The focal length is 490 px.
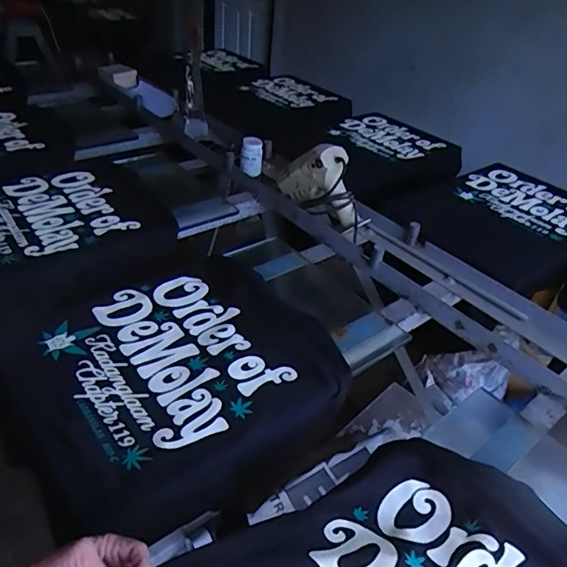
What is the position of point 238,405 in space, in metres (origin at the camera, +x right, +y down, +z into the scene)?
(-0.069, 0.185, 0.740)

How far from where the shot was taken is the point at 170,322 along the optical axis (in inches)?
34.72

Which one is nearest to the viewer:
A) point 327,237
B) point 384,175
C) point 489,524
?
point 489,524

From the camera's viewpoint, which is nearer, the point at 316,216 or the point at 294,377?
the point at 294,377

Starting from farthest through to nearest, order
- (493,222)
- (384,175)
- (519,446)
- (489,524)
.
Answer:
(384,175)
(493,222)
(519,446)
(489,524)

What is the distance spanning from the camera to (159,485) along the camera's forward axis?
0.63 meters

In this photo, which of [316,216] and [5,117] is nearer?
[316,216]

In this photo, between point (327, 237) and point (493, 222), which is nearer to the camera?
point (327, 237)

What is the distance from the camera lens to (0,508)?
1541 millimetres

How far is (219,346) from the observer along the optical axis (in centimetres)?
83.8

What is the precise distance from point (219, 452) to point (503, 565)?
14.66 inches

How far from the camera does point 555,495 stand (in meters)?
0.68

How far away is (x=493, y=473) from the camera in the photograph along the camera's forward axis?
0.67 metres

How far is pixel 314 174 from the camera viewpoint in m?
1.22

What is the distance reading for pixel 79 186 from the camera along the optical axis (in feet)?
4.37

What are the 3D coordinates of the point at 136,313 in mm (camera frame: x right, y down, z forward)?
(-270, 56, 898)

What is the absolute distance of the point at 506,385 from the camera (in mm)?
1744

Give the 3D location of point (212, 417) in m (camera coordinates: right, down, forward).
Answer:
(-0.105, 0.199, 0.721)

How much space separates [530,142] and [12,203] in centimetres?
231.6

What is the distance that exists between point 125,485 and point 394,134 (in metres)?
1.68

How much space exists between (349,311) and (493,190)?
0.69 m

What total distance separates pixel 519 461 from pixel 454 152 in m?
1.37

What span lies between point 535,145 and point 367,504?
2317 mm
